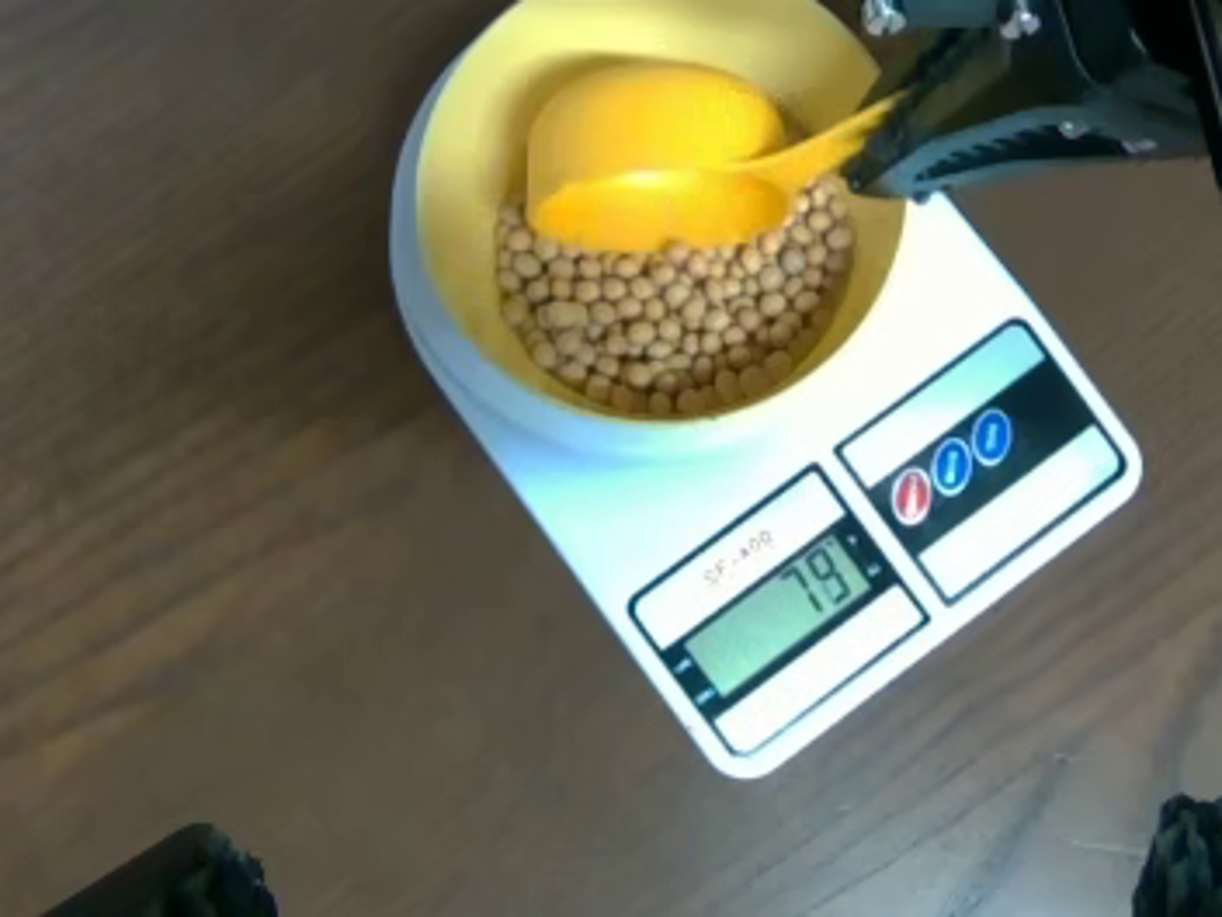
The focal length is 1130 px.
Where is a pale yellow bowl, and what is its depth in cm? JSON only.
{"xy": [699, 12], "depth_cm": 29.1}
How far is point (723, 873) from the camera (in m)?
0.32
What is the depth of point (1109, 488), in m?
0.32
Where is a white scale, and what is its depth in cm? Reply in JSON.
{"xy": [782, 560], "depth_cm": 31.7}
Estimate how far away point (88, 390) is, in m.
0.35
